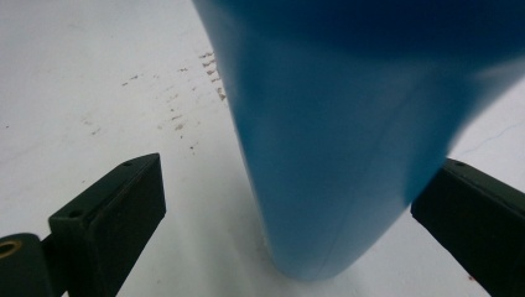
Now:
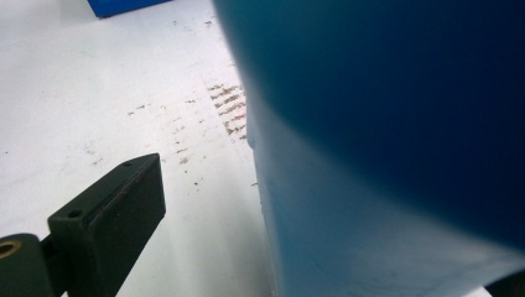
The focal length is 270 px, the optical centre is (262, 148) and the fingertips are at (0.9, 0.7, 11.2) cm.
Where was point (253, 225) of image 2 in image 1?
[244, 182]
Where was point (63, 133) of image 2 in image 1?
[60, 106]
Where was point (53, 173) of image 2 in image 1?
[54, 144]
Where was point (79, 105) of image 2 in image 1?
[73, 78]
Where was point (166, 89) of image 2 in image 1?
[158, 59]
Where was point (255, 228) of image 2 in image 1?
[248, 185]
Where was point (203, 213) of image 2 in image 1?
[200, 174]
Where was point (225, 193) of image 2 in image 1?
[220, 155]
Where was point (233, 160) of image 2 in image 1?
[226, 124]
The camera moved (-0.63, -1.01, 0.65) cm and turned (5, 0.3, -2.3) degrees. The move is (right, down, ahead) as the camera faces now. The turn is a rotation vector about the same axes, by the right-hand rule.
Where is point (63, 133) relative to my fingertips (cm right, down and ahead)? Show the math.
In image 1: (60, 106)
Lens distortion: small
With the camera's turn undone = (60, 106) rotated by (-5, -0.3, 2.3) degrees = (61, 122)
Shift in y = 122 − 133 = -11 px
Pixels from centre = 122 − 148 = -26 px
Depth = (focal length × move down − pixels from centre × move ahead) / shift = (270 × (-1.01) − (-26) × 0.65) / (-11) = (-272.7 − (-16.9)) / (-11) = -255.8 / (-11) = 23.3 cm
Right of the camera = (x − centre x) × depth / focal length = (63 − 262) × 23.3 / 270 = -17.2 cm
Down from the camera = (y − centre y) × depth / focal length = (133 − 148) × 23.3 / 270 = -1.3 cm
From the fingertips = (right, down, depth) − fingertips = (-17.2, -1.3, 23.3) − (0.9, 0.7, 11.2) = (-18.1, -2.0, 12.1) cm
Between the fingers? no
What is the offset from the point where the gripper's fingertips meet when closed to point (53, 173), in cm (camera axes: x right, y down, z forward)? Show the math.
In image 1: (54, 144)
Lens distortion: small
With the camera's turn undone = (54, 144) rotated by (-5, -0.3, 2.3) degrees = (51, 159)
Shift in y = 159 − 173 = -14 px
Pixels from centre = 159 − 148 = 11 px
Depth = (focal length × move down − pixels from centre × move ahead) / shift = (270 × (-1.01) − 11 × 0.65) / (-14) = (-272.7 − 7.15) / (-14) = -279.85 / (-14) = 20.0 cm
Right of the camera = (x − centre x) × depth / focal length = (53 − 262) × 20.0 / 270 = -15.5 cm
Down from the camera = (y − centre y) × depth / focal length = (173 − 148) × 20.0 / 270 = 1.9 cm
From the fingertips = (right, down, depth) − fingertips = (-15.5, 1.9, 20.0) − (0.9, 0.7, 11.2) = (-16.4, 1.2, 8.8) cm
Between the fingers? no
